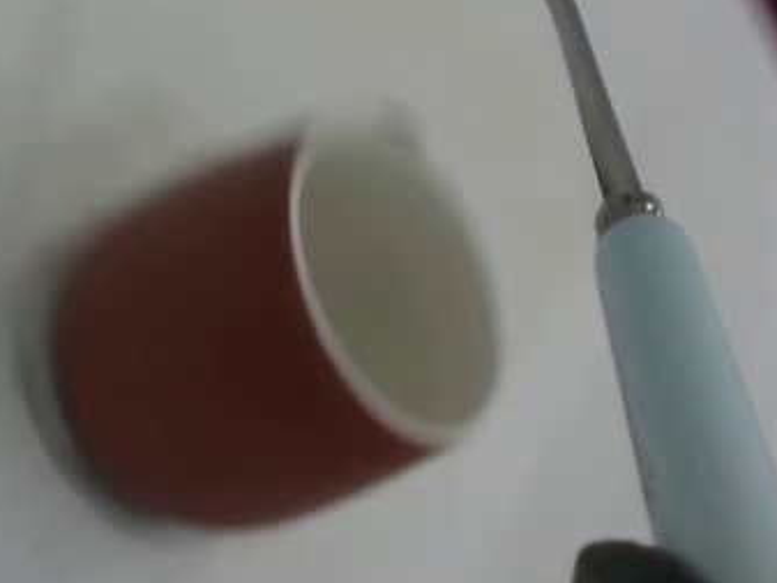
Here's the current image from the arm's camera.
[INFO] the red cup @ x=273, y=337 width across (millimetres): 115
